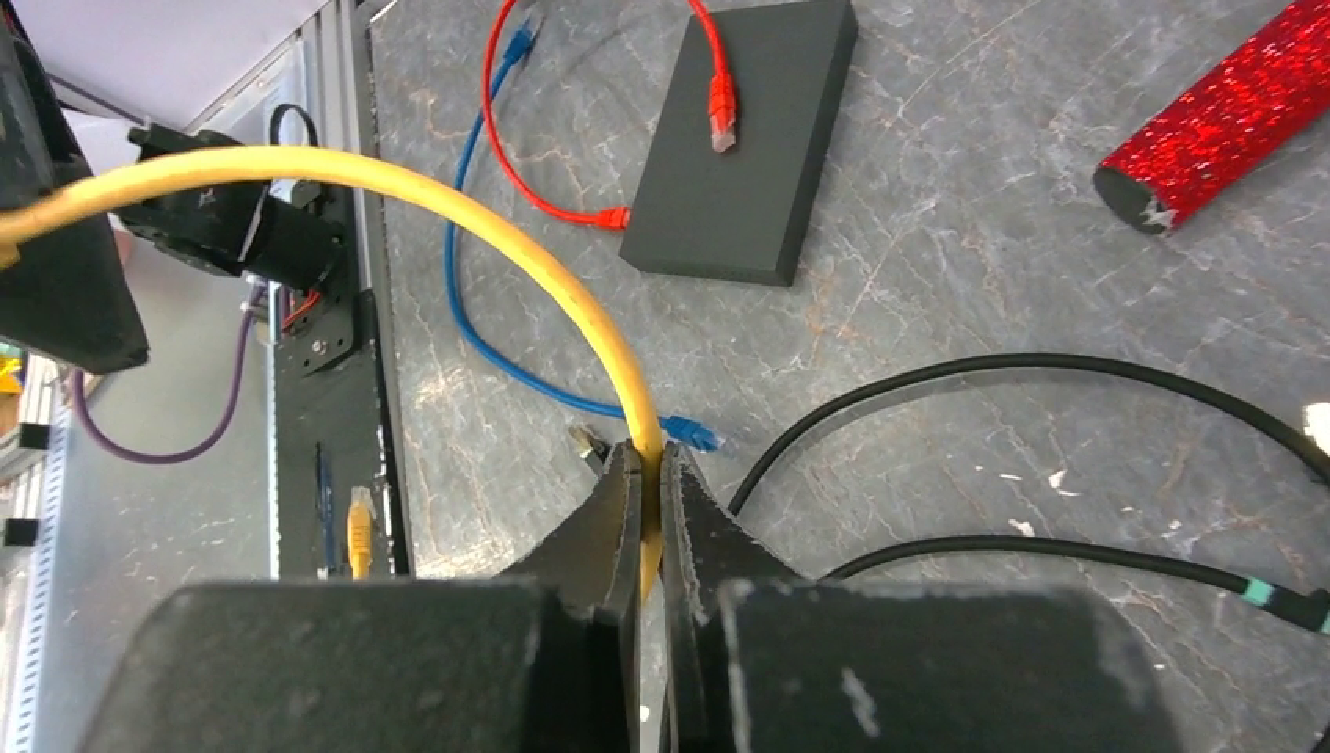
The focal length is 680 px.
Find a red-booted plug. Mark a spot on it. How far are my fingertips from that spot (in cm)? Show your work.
Where the fingertips would meet: at (656, 457), depth ≈ 14.9 cm
Red-booted plug: at (722, 87), depth ≈ 37.0 cm
Forward = object depth - fingertip depth = 37.0 - 14.9 = 22.1 cm
Right of the fingertips ≈ 3.4 cm
Down from the fingertips ≈ -17.7 cm
Straight-line distance = sqrt(forward^2 + right^2 + down^2) = sqrt(22.1^2 + 3.4^2 + (-17.7)^2) = 28.5 cm
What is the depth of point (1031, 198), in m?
0.314
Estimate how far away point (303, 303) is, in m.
0.552
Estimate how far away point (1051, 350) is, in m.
0.294
